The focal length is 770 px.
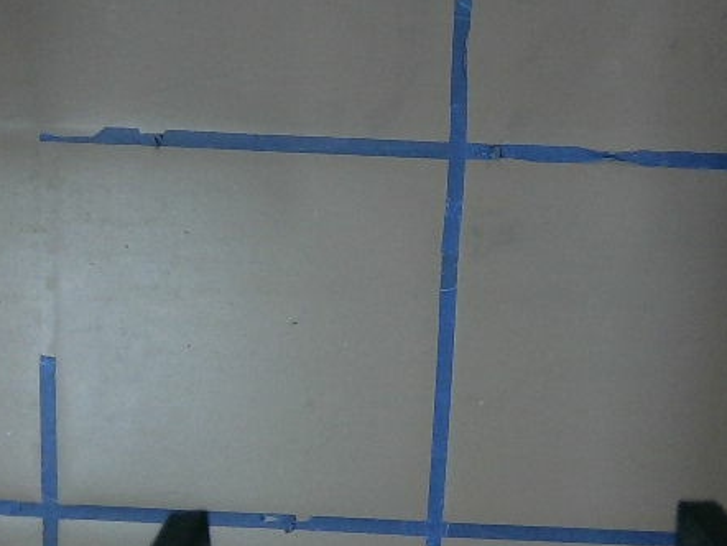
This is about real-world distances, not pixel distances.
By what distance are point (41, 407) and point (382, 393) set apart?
215 millimetres

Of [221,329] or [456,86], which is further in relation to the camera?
[221,329]

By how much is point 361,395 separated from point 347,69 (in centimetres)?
20.0

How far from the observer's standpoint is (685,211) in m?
0.457

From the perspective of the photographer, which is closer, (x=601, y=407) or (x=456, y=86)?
(x=456, y=86)

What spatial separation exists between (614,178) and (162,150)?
0.273 meters

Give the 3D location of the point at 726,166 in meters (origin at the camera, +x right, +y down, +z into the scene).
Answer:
(0.218, -0.064, 0.452)

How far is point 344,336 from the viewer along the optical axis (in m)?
0.477

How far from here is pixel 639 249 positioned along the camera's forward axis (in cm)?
46.2

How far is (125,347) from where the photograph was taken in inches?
19.02

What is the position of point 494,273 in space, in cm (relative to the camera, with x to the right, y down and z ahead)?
(8.0, 0.0, 46.8)

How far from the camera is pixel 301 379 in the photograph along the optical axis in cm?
48.3

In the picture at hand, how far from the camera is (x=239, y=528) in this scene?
501 millimetres

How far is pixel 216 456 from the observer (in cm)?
49.3

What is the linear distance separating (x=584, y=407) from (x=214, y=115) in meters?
0.290

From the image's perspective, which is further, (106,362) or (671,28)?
(106,362)

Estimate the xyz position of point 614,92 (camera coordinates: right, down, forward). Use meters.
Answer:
(0.149, -0.107, 0.448)

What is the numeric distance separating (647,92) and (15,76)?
37.6 centimetres

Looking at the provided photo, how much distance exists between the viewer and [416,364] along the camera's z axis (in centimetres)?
47.9

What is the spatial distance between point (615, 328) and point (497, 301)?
7.5 centimetres

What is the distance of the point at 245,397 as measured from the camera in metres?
0.486
